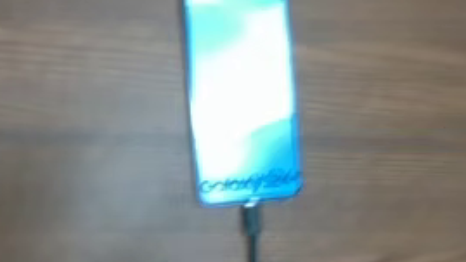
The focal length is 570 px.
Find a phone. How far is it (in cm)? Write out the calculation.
Position in the image: (245, 124)
Opposite edges: (187, 94), (292, 85)
Size in pixels = sqrt((292 - 187)**2 + (94 - 85)**2) = 105 px
Actual size ~ 7.7 cm
Depth = focal length * actual size / size in pixels = 570 * 7.7 / 105 = 41.8 cm
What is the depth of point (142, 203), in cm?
38.7
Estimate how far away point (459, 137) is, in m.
0.453
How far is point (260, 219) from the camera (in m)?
0.406
